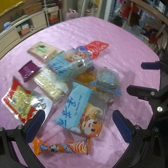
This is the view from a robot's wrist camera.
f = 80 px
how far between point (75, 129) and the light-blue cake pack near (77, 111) 0.028 metres
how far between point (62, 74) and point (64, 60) 0.033 metres
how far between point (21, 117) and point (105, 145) 0.187 metres
